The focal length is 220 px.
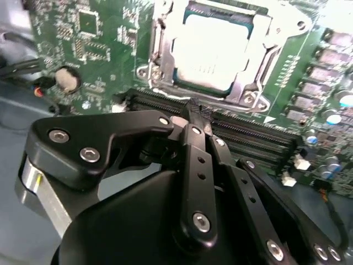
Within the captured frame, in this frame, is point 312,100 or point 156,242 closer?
point 156,242

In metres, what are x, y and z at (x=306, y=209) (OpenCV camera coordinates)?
(0.104, 0.062, 0.173)

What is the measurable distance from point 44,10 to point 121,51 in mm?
65

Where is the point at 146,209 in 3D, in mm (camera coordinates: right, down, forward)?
(-9, 25, 68)

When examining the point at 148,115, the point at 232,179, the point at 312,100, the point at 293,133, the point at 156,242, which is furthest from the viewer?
the point at 293,133

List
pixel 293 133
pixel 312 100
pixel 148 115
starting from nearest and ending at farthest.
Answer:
pixel 148 115, pixel 312 100, pixel 293 133

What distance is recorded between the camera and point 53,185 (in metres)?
0.068

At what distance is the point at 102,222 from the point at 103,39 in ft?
0.473

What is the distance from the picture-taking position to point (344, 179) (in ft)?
0.584

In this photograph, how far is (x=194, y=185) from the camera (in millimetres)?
76

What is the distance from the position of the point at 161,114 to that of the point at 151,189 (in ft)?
0.169

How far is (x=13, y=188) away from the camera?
147mm

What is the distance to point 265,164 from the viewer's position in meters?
0.187

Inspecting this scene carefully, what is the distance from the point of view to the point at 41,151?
0.067 metres

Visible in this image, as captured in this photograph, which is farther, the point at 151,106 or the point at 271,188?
the point at 151,106

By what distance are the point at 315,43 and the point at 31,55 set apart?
0.772ft

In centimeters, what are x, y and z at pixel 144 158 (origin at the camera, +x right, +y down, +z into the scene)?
(-1.5, 1.4, 10.9)

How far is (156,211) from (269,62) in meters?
0.118

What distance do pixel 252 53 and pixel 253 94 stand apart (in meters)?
0.029

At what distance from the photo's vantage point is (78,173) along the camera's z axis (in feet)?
0.219

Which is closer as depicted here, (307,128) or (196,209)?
(196,209)

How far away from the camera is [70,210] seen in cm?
6.4

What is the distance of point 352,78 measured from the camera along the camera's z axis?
13.3cm
